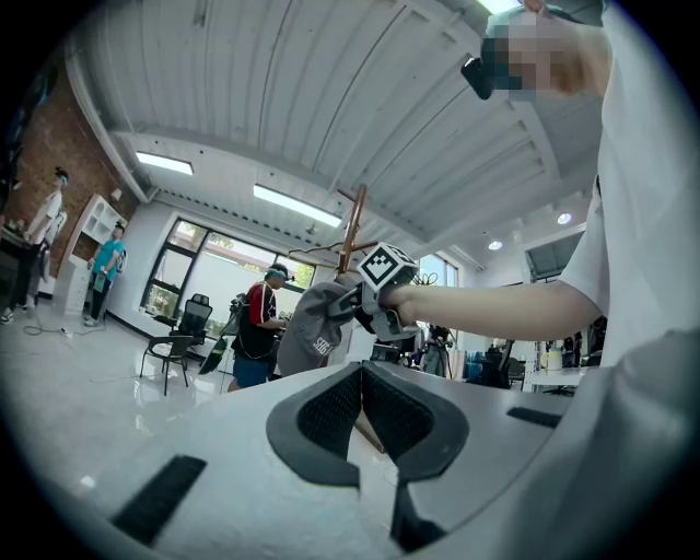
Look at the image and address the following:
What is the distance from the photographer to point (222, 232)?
121.92 inches

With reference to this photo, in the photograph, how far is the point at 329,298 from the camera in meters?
0.354

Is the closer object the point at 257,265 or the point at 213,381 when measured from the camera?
the point at 213,381

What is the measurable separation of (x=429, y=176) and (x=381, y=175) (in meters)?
0.567

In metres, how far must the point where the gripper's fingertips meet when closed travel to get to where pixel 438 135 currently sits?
1.953

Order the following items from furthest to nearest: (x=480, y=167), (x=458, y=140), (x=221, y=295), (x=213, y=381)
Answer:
(x=221, y=295) > (x=213, y=381) > (x=480, y=167) > (x=458, y=140)

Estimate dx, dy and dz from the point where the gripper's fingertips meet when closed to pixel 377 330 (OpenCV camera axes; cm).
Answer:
(3.6, 3.8, 18.2)

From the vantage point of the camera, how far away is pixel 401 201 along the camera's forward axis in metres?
2.106

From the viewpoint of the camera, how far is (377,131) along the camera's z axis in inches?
50.45

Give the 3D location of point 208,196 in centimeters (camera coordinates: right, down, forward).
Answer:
(-288.5, -168.0, 244.1)

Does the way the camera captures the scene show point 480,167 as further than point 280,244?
No

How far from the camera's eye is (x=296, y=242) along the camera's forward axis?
352.3cm

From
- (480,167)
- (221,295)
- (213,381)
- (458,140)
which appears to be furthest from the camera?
(221,295)

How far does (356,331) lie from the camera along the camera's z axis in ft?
10.792

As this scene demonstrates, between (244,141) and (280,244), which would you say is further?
(280,244)

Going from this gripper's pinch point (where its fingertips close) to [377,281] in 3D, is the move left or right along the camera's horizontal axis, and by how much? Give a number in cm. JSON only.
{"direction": "right", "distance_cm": 3.3}

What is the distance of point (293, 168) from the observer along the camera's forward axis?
172.1 cm

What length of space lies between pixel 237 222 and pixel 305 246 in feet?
5.213

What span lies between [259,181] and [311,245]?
179.4cm

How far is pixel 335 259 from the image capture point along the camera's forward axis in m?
3.885

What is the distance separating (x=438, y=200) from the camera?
193.0 cm

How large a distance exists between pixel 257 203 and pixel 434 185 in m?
2.864

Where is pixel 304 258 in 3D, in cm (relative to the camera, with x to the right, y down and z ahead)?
(-111.4, -50.2, 364.0)

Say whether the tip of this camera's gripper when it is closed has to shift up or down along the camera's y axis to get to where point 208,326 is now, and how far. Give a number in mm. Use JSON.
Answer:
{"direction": "down", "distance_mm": 897}

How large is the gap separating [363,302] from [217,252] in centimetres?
415.5

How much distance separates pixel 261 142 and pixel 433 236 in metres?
2.725

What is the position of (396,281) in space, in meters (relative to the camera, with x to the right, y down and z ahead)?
(0.078, 0.002, 0.295)
